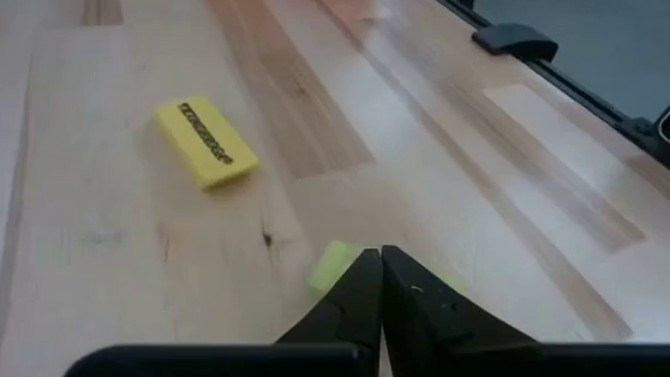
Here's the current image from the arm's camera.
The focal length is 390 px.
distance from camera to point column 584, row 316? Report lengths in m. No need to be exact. 0.13
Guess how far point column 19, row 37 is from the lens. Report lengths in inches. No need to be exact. 8
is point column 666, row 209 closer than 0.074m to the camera no
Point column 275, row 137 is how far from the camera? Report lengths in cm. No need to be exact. 18
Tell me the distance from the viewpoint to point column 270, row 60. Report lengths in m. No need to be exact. 0.22
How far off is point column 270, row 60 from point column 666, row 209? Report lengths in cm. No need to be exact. 21
